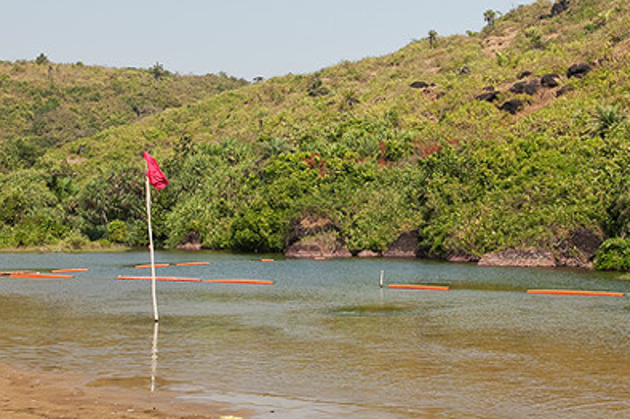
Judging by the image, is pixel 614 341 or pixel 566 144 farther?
pixel 566 144

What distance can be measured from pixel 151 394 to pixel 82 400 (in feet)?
3.95

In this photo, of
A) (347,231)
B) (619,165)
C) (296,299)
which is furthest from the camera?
(347,231)

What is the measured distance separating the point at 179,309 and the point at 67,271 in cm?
2370

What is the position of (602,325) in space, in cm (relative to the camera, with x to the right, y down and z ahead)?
(792, 322, 2610)

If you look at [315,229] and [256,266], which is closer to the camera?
[256,266]

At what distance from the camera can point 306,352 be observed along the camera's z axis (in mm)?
19979

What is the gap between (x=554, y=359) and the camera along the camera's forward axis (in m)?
19.3

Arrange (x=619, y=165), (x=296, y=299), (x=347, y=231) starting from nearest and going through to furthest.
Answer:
(x=296, y=299), (x=619, y=165), (x=347, y=231)

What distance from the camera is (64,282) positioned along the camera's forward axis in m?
44.1

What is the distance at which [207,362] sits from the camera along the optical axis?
18304 millimetres

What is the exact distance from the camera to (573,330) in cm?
2483

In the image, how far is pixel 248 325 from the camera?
84.1ft

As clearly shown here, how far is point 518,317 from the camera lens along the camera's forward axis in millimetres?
28350

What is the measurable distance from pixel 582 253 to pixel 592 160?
860 cm

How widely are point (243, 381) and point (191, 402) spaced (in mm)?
2355

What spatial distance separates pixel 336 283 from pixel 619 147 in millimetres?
28309

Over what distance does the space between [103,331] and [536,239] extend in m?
41.3

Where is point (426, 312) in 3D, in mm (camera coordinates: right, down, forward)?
(3490, 3266, 29629)

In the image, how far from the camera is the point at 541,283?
43.3 metres

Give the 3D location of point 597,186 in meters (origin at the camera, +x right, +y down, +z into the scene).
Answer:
(17.61, -1.39, 59.57)

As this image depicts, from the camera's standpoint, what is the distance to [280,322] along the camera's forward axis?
2651 centimetres
